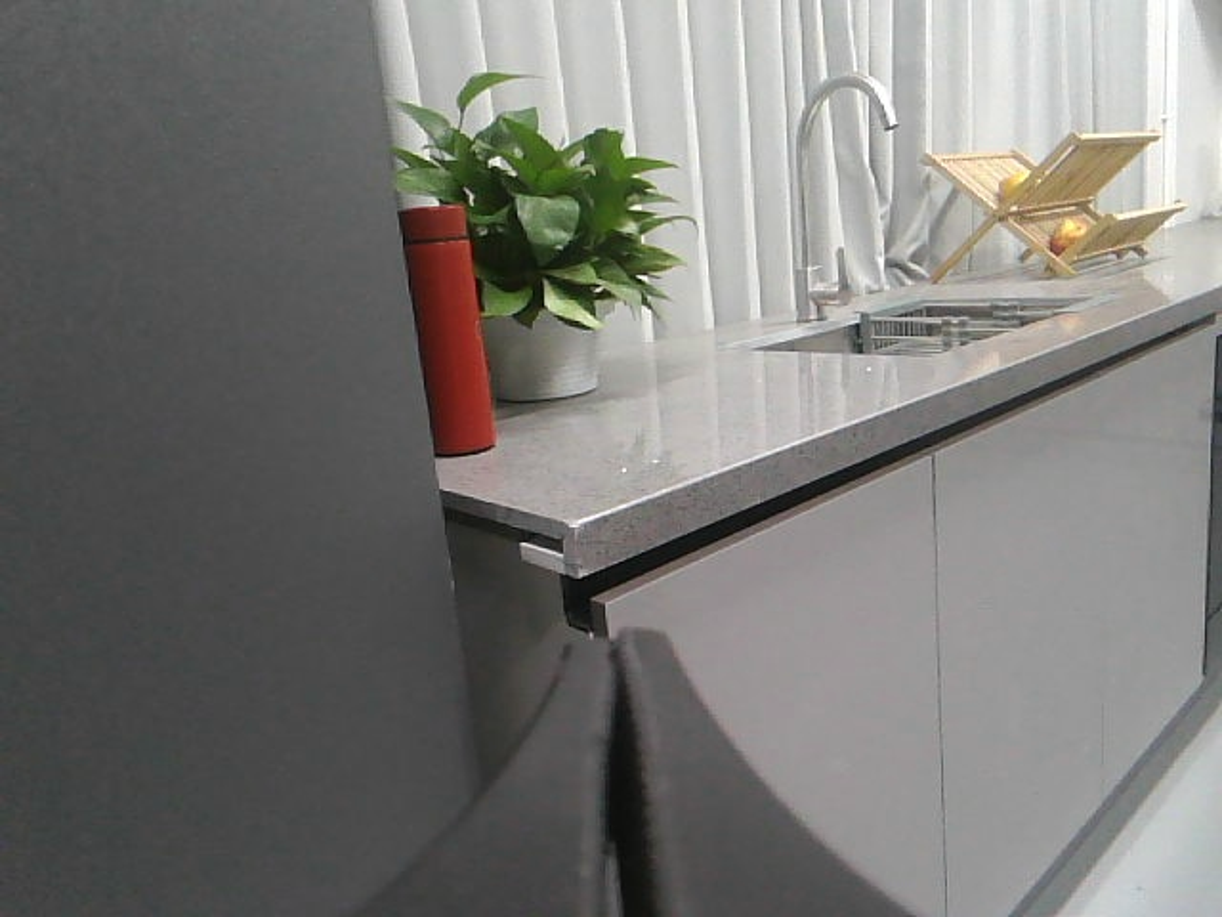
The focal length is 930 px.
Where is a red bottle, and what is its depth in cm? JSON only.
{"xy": [447, 333], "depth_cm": 88.8}
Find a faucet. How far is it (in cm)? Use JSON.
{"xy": [812, 295], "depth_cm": 173.9}
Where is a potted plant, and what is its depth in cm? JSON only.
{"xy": [562, 218], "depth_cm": 104.3}
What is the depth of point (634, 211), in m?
1.16
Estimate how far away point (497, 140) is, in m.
1.16
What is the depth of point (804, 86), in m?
1.75
